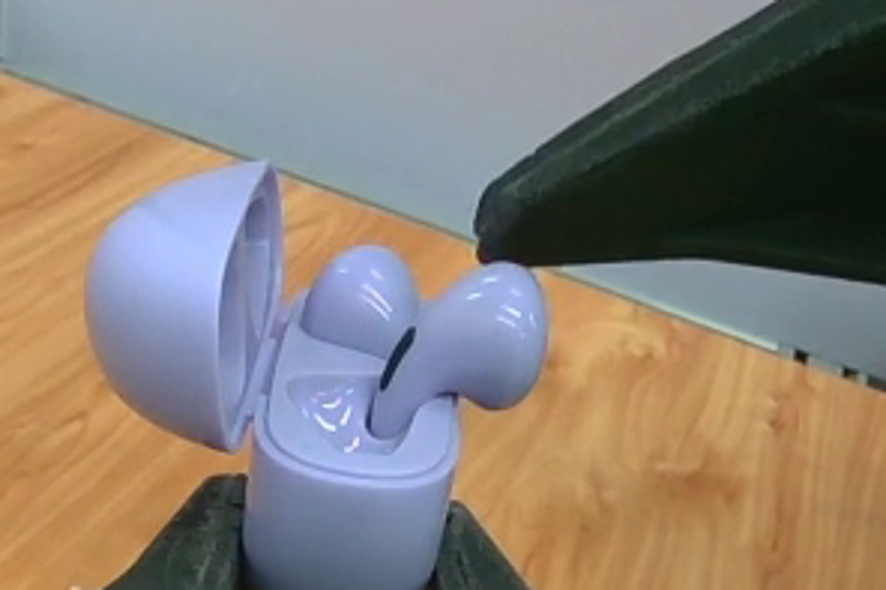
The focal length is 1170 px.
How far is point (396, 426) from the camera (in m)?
0.113
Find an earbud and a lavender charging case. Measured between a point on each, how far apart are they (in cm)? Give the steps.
Earbud: at (480, 342), depth ≈ 11.6 cm
Lavender charging case: at (199, 342), depth ≈ 10.7 cm
Offset across the image ≈ 2.7 cm
Depth offset = 11.6 - 10.7 = 0.9 cm
Total distance = sqrt(offset across the image^2 + depth offset^2) = sqrt(2.7^2 + 0.9^2) = 2.8 cm
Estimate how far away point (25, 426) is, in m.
0.492
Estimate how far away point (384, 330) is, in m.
0.126
